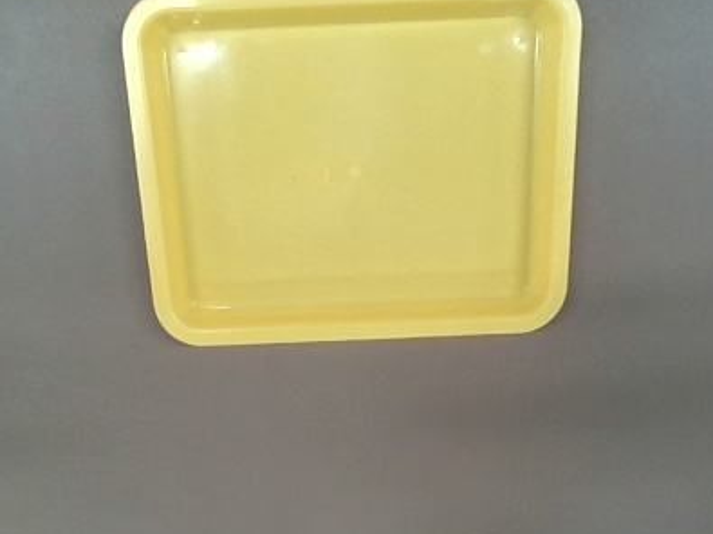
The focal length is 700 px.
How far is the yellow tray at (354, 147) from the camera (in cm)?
53.5
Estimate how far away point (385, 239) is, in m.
0.577
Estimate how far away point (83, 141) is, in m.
0.554
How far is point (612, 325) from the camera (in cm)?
59.8
